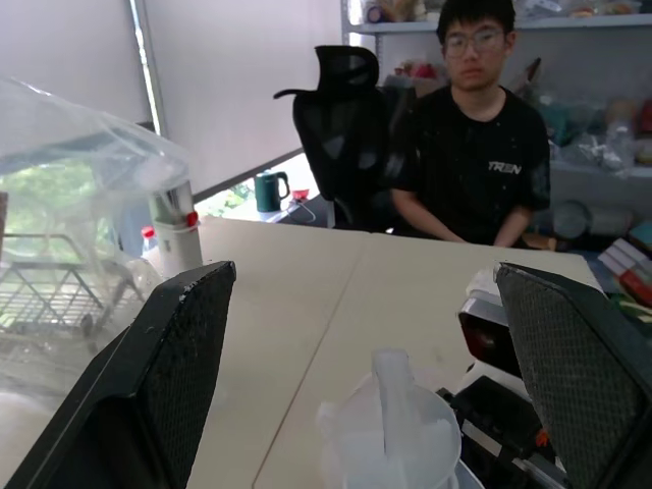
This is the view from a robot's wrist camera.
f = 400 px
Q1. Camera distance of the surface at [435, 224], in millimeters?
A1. I'd say 1115 millimeters.

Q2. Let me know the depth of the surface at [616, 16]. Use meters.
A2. About 1.285 meters from the camera.

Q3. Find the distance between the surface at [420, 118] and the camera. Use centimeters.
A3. Estimated at 107.7 centimeters.

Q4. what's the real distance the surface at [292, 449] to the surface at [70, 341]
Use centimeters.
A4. Best guess: 21.9 centimeters.

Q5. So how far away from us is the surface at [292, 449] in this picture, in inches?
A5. Close to 14.7 inches.

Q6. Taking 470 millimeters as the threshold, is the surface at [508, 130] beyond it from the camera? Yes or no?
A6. yes

